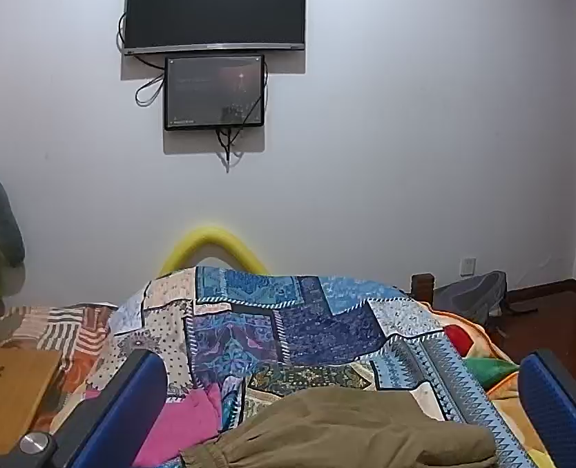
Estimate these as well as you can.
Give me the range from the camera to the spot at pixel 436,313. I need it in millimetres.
about 875 millimetres
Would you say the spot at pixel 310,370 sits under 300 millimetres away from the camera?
no
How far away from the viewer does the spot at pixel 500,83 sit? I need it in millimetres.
about 1844 millimetres
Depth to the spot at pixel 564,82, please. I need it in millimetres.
about 1914 millimetres
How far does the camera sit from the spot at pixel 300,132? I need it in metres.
about 1.733 metres
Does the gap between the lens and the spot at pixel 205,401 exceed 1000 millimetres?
no
